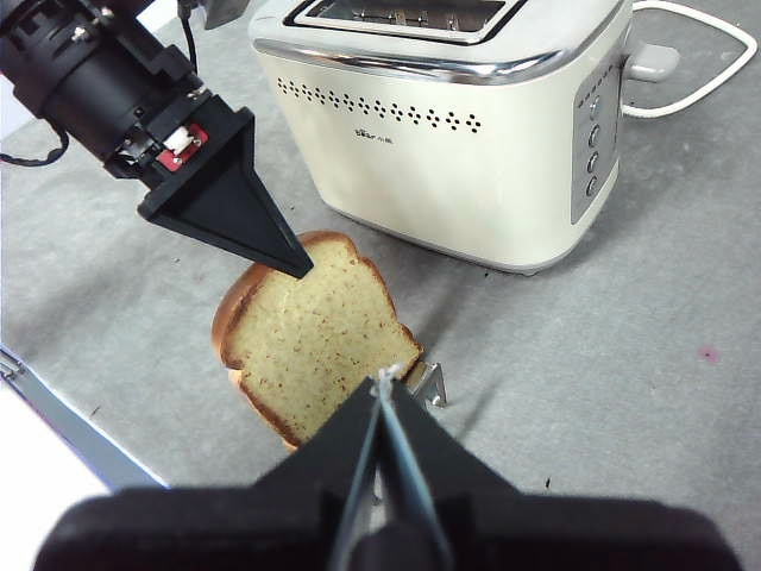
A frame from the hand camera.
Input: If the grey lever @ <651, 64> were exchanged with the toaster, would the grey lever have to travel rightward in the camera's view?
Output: no
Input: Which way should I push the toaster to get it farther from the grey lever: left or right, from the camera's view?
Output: left
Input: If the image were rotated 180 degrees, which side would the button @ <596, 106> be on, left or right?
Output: left
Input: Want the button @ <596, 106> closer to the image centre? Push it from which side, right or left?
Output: right
